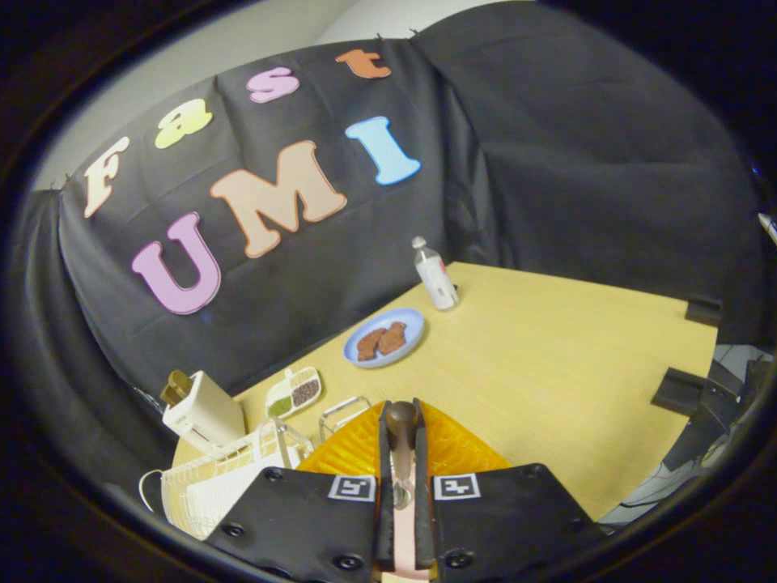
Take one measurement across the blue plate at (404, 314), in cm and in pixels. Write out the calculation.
Physical span ≈ 21.2 cm
Edges: (346, 358), (424, 319)
Span in pixels = √((424 − 346)² + (358 − 319)²) = 87 px
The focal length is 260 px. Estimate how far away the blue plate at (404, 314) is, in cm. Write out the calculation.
Distance = focal length × physical span / span in pixels = 260 × 21.2 / 87 = 63.4 cm
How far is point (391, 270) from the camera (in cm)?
92.7
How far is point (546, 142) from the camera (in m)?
0.668
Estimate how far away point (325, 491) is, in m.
0.055
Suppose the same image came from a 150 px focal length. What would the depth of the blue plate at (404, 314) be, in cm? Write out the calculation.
Distance = focal length × physical span / span in pixels = 150 × 21.2 / 87 = 36.6 cm
